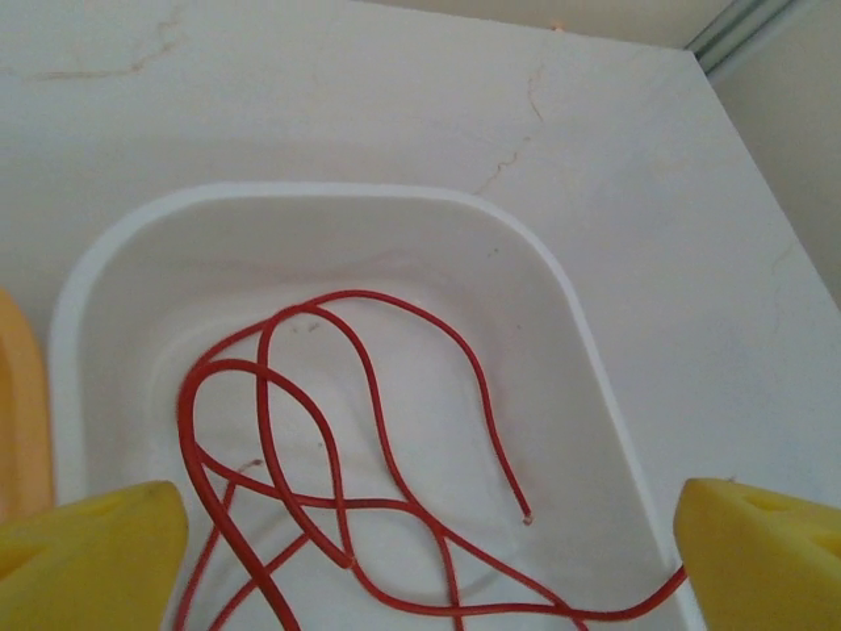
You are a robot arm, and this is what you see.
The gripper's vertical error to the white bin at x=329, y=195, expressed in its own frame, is 3.5 centimeters up.
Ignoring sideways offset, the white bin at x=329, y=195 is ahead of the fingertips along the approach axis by 9.3 centimeters.
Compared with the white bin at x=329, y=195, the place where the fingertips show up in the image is lower.
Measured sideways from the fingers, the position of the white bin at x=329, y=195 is 3.1 centimeters to the left.
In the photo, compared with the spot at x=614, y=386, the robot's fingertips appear lower.
